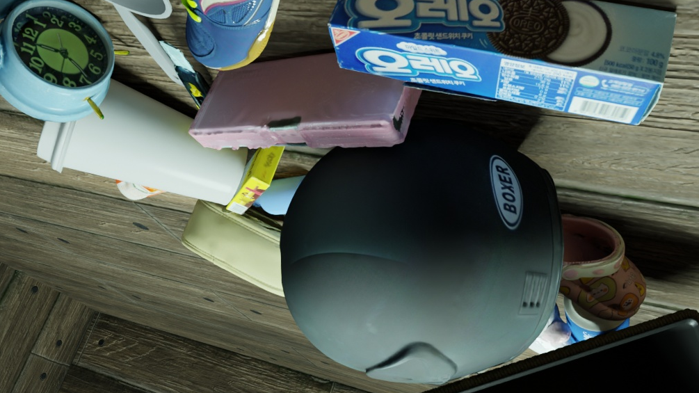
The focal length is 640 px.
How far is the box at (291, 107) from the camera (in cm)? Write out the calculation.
Opposite edges: (203, 99), (418, 99)
True span across the line of sight: about 19.4 cm
Apparent span = 418 - 203 = 215 px
Depth = focal length * true span / apparent span = 640 * 19.4 / 215 = 57.7 cm
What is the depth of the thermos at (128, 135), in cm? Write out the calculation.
Opposite edges: (43, 123), (245, 165)
True span across the line of sight: about 24.7 cm
Apparent span = sqrt((245 - 43)^2 + (165 - 123)^2) = 206 px
Depth = focal length * true span / apparent span = 640 * 24.7 / 206 = 76.7 cm
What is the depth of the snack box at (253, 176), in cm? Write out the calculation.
Opposite edges: (274, 146), (239, 214)
True span across the line of sight: about 9.9 cm
Apparent span = sqrt((274 - 239)^2 + (214 - 146)^2) = 76 px
Depth = focal length * true span / apparent span = 640 * 9.9 / 76 = 83.4 cm
